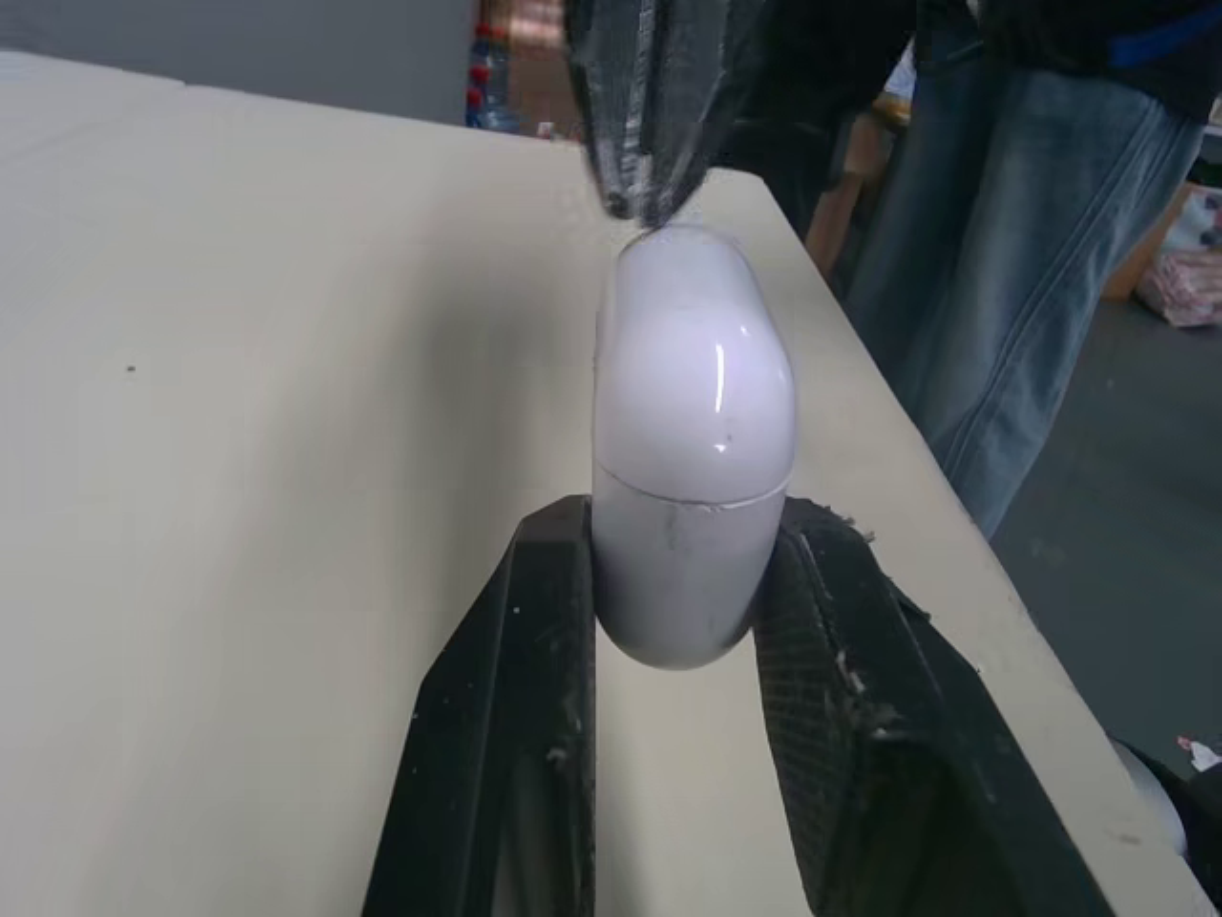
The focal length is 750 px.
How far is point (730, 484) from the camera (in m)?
0.068
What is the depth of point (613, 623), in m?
0.082
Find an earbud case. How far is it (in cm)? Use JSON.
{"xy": [690, 438], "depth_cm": 6.7}
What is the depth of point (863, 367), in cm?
32.8
